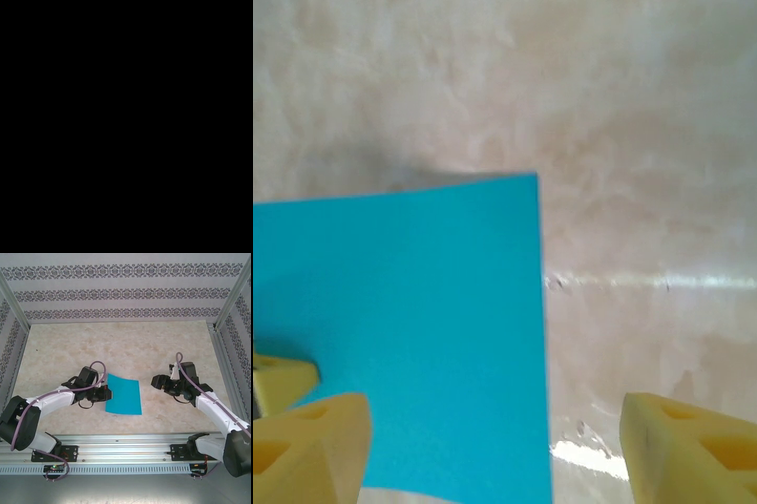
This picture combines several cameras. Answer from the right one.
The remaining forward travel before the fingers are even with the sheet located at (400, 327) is 5.3 in.
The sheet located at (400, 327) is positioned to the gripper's left.
